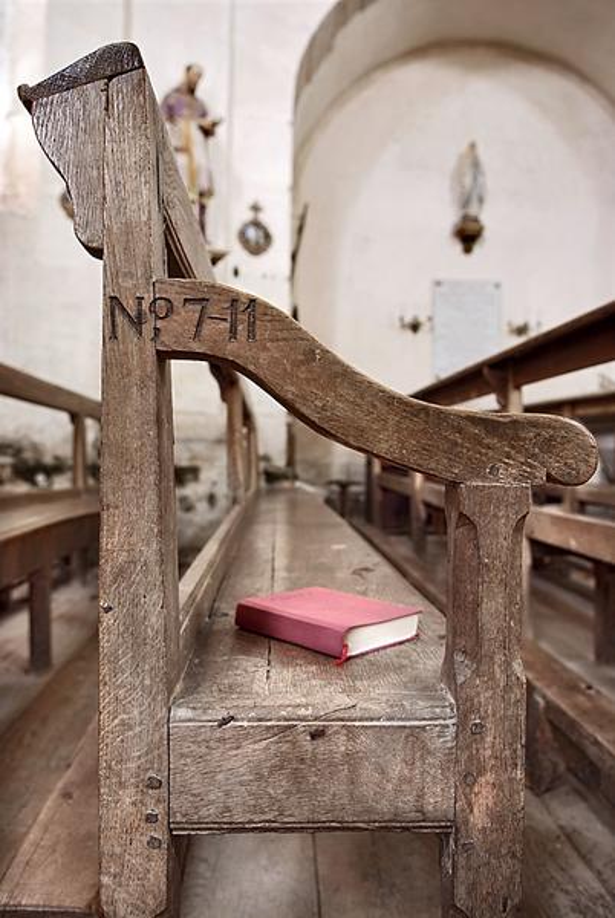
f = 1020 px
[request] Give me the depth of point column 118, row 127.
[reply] 42.4 inches.
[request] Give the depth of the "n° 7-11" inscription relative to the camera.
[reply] 43.2 inches.
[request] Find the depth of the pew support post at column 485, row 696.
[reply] 43.6 inches.
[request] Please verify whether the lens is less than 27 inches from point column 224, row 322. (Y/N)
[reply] N.
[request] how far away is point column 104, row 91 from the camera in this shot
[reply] 42.4 inches.
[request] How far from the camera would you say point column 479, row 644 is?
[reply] 43.6 inches.
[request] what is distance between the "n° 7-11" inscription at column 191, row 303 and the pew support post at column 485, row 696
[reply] 20.9 inches.
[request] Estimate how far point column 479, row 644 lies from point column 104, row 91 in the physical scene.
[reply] 28.2 inches.
